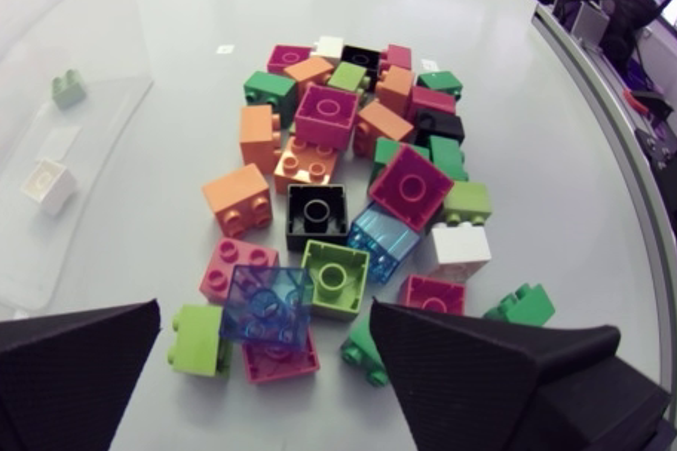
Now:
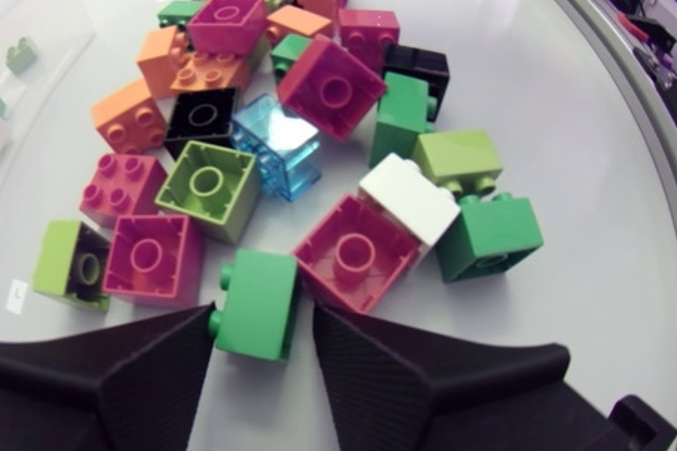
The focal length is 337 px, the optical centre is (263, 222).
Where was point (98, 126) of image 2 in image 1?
[216, 211]
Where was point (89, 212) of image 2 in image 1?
[213, 295]
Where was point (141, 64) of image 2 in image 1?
[243, 145]
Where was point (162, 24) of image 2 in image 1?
[249, 97]
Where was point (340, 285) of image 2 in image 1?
hidden
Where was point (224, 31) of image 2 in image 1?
[333, 131]
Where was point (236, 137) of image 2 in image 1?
[355, 237]
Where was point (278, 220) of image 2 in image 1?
hidden
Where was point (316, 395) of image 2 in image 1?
[405, 431]
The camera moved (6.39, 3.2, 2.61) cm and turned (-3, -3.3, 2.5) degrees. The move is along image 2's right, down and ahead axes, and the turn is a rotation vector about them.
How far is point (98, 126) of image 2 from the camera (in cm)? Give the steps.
Match in image 1: (216, 211)
Lens distortion: too large to triangulate
Estimated depth: about 14.1 cm
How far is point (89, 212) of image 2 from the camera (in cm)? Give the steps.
Match in image 1: (213, 295)
Lens distortion: too large to triangulate
Estimated depth: about 13.8 cm
